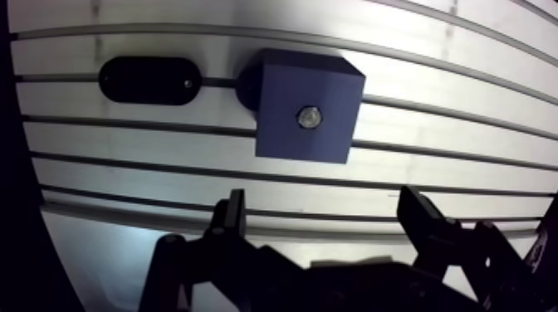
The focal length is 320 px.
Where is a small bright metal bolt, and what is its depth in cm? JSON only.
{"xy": [309, 117], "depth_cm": 23.4}
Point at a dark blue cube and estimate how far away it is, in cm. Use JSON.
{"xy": [309, 80], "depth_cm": 22.1}
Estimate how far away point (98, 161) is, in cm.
33.6
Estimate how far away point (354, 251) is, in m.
0.392
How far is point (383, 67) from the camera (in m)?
0.283
